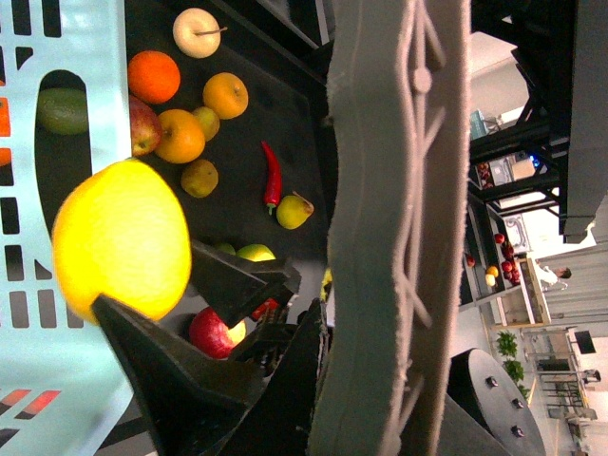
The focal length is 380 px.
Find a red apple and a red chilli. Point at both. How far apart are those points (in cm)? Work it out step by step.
Red apple: at (146, 130), depth ~ 50.8 cm
Red chilli: at (275, 180), depth ~ 79.5 cm
Offset across the image ~ 15.7 cm
Depth offset = 79.5 - 50.8 = 28.7 cm
Total distance = sqrt(offset across the image**2 + depth offset**2) = sqrt(15.7**2 + 28.7**2) = 32.7 cm
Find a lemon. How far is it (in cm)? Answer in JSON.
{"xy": [256, 252], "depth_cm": 64.8}
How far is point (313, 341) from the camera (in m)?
0.08
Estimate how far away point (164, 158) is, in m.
0.57
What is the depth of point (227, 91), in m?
0.67
